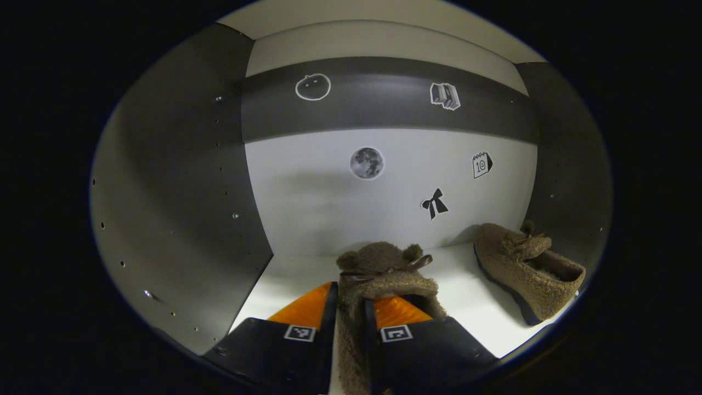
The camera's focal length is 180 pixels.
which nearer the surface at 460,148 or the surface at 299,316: The surface at 299,316.
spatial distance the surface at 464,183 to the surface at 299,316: 251 mm.
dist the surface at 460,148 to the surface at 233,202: 298 mm.
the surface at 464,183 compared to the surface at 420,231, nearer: The surface at 464,183.
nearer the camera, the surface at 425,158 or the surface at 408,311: The surface at 408,311.
